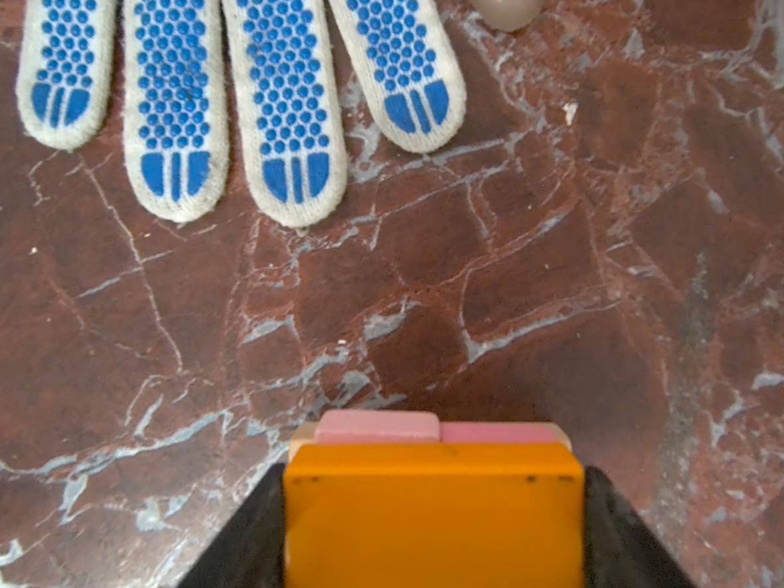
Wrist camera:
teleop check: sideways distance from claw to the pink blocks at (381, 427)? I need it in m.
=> Left by 0.010 m.
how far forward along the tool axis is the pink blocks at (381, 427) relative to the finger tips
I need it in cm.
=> 1.5 cm.
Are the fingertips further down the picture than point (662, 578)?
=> No.
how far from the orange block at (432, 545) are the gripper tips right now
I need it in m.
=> 0.011 m.
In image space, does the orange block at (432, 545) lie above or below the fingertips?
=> Below.
